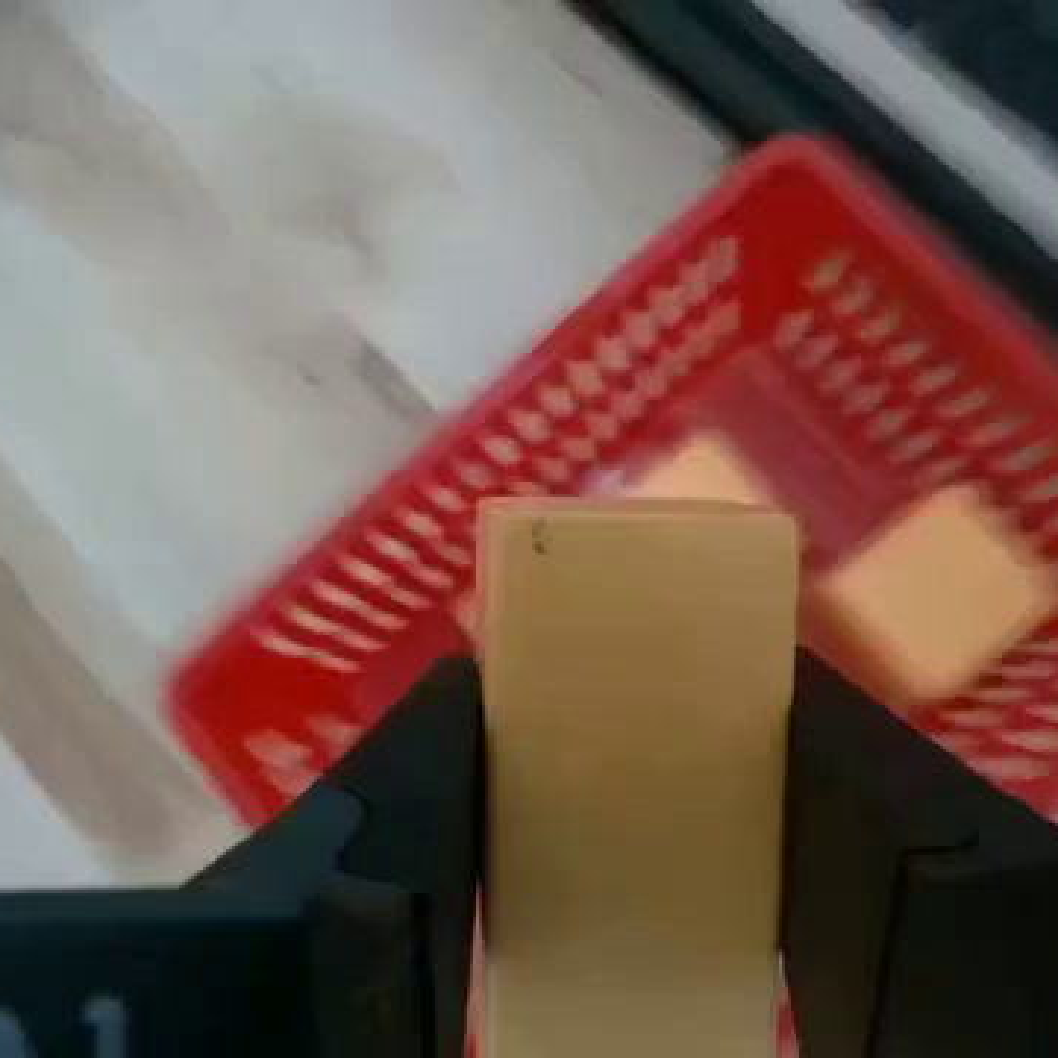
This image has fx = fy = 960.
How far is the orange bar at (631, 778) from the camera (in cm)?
8.5
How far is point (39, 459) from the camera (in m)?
0.231
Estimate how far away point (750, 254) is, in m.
0.192
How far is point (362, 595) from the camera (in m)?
0.191
